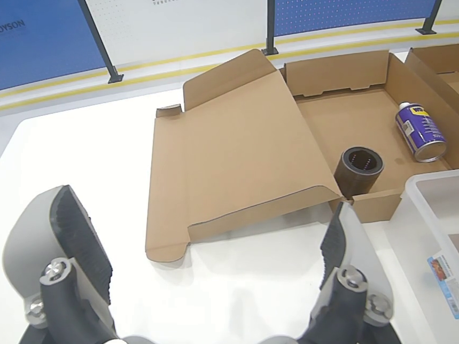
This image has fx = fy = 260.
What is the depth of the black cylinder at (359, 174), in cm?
31.9
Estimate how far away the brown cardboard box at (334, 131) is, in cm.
41.3
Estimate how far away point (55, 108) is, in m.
2.262
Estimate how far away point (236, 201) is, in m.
0.356
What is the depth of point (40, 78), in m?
2.446
